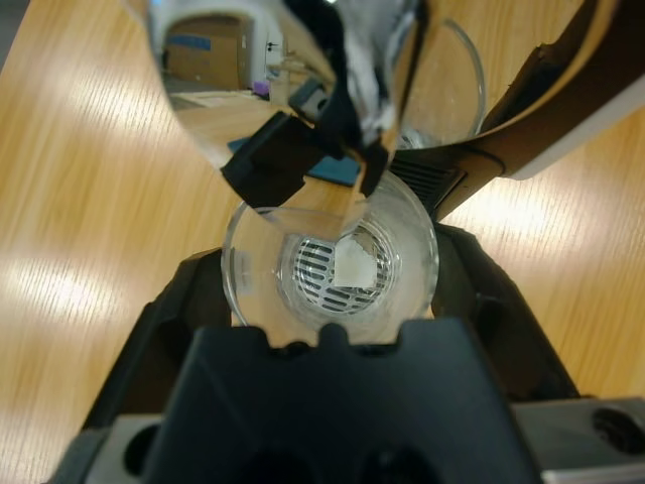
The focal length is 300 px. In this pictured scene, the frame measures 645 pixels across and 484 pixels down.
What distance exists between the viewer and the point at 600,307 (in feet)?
0.604

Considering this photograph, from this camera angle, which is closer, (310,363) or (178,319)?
(310,363)

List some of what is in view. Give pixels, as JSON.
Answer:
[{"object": "glass", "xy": [332, 264]}]

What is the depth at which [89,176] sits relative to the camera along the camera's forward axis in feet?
0.780

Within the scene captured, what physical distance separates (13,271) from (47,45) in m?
0.201

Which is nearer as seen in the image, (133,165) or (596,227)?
(596,227)

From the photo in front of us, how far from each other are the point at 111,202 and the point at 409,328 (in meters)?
0.265

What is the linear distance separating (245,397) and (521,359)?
0.212ft

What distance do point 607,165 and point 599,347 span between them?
0.115 metres

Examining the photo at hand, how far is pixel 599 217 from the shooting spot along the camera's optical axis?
0.187 m

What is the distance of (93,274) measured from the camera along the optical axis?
0.233 meters

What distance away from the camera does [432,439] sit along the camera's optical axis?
0.134 ft

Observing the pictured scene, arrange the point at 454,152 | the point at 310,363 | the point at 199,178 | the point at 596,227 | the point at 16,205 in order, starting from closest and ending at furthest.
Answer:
the point at 310,363 → the point at 454,152 → the point at 596,227 → the point at 199,178 → the point at 16,205

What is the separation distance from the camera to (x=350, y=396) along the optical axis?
0.046 metres

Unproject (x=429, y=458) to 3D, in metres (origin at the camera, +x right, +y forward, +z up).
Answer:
(0.013, 0.039, -0.026)

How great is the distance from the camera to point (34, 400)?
0.235 metres

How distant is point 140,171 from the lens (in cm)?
23.2

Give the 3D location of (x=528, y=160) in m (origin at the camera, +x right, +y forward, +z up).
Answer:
(0.050, 0.075, 0.025)
